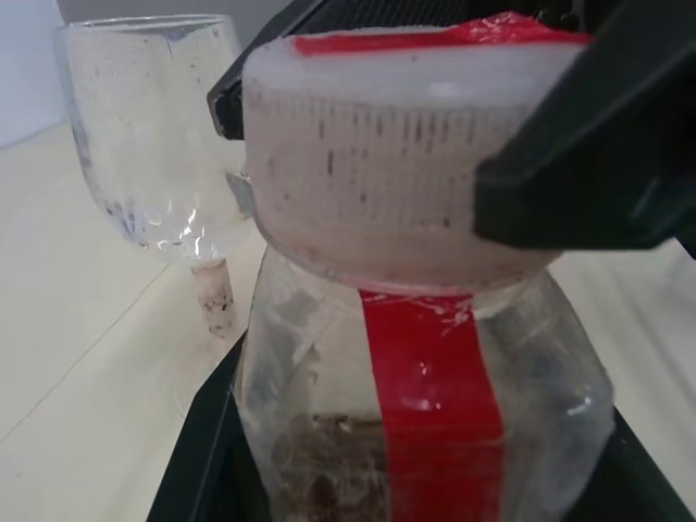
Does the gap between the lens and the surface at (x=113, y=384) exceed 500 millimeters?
No.

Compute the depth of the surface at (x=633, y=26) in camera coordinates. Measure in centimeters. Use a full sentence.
The z-distance from the camera to the surface at (x=633, y=26) is 3.2 centimeters.

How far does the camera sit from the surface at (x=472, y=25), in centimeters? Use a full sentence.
Looking through the camera, the surface at (x=472, y=25) is about 5.7 centimeters away.

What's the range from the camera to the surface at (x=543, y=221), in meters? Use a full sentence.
Seen from the camera, the surface at (x=543, y=221) lies at a depth of 0.041 meters.

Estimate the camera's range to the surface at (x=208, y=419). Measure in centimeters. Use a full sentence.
Along the camera's viewing axis, the surface at (x=208, y=419) is 6.1 centimeters out.

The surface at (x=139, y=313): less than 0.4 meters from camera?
Yes.

